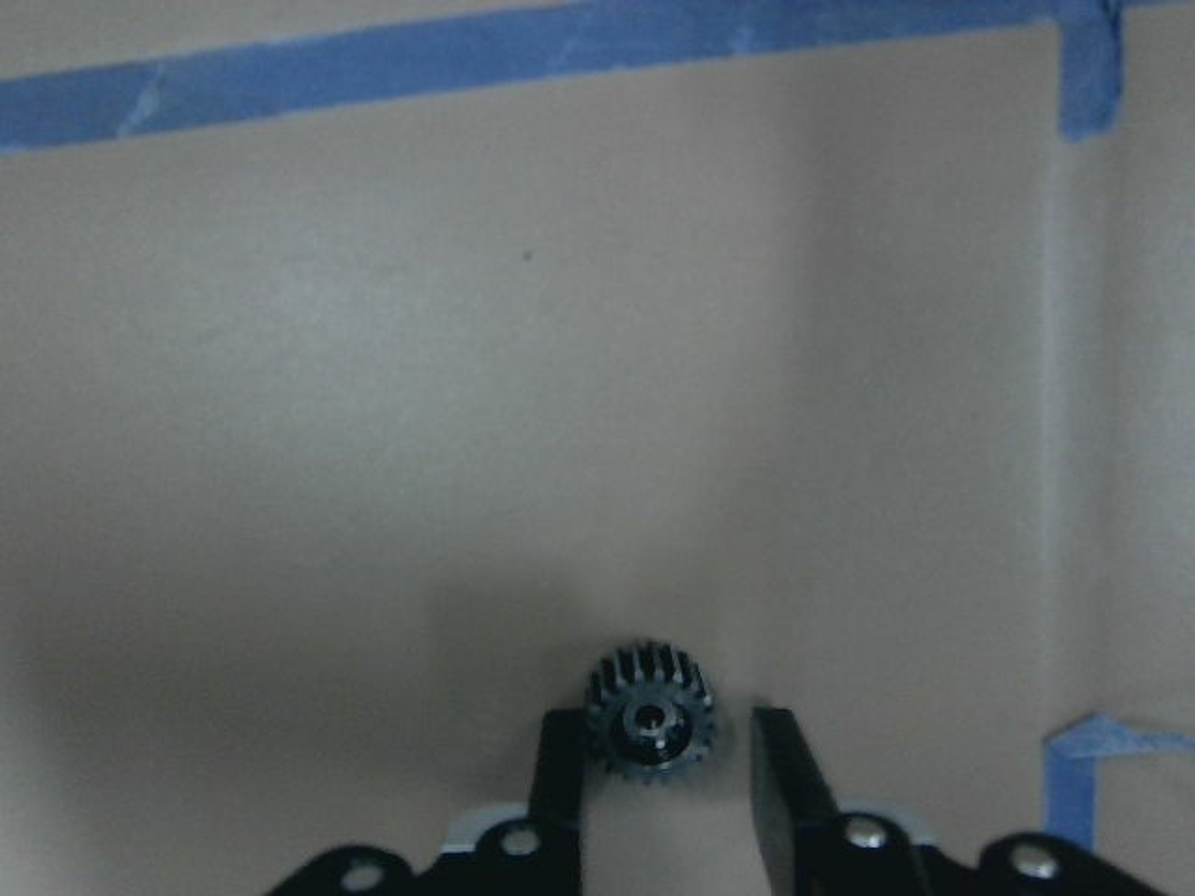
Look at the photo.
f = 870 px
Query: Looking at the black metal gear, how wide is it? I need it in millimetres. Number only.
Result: 21
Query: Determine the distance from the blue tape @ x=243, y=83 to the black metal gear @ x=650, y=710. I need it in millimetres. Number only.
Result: 118
